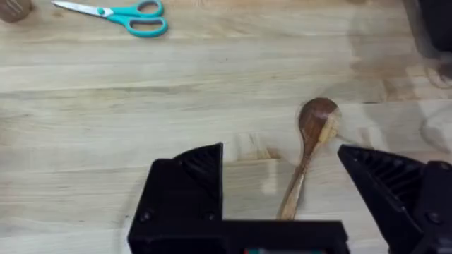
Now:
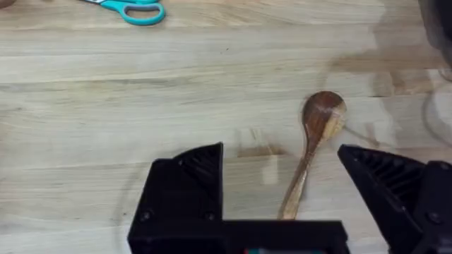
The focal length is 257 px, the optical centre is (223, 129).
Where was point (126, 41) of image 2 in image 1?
[131, 52]
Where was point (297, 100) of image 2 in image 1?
[293, 107]
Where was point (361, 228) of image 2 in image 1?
[359, 230]
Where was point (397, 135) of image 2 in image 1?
[390, 139]
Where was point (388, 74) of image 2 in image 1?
[380, 82]
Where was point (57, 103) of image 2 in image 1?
[64, 110]
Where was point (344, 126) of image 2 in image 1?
[339, 131]
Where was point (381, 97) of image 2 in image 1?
[374, 104]
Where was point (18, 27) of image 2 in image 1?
[29, 39]
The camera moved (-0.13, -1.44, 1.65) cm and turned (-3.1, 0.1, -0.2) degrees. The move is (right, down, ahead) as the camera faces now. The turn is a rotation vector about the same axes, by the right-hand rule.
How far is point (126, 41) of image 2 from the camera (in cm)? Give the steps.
In image 1: (131, 52)
Lens distortion: small
With the camera's turn undone = (131, 52) rotated by (3.1, -0.1, 0.2) degrees = (129, 36)
Disparity in y = 36 − 41 = -5 px, too small to triangulate
Depth ≈ 43.0 cm
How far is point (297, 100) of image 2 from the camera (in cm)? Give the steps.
In image 1: (293, 107)
Lens distortion: small
With the camera's turn undone = (293, 107) rotated by (3.1, -0.1, 0.2) degrees = (293, 93)
Disparity in y = 93 − 100 = -7 px, too small to triangulate
Depth ≈ 43.2 cm
